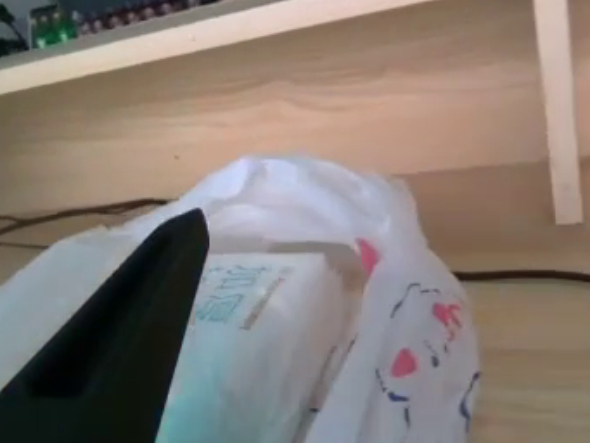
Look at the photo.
Of the spot at pixel (346, 308) and the spot at pixel (295, 121), which lies nearer to the camera? Answer in JSON.
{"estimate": "spot at pixel (346, 308)"}
Compute the depth of the spot at pixel (336, 220) in camera coordinates. I need it in millimeters. Answer in JSON.
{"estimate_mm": 289}
Estimate the camera's range to the spot at pixel (331, 267). I need it in millimeters. Answer in JSON.
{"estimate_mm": 301}
How far is the spot at pixel (149, 199) from me, looking through this camera in millimeters? Answer in JSON.
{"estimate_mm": 609}
How far is the spot at pixel (210, 153) from where the picture was taken in millimeters? Answer in JSON.
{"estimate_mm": 553}
what depth is the spot at pixel (141, 144) at
I need it in millimeters. Answer in JSON.
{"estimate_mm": 583}
The spot at pixel (149, 199) to the spot at pixel (141, 144), how far in millimeters? Answer in JSON.
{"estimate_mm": 58}
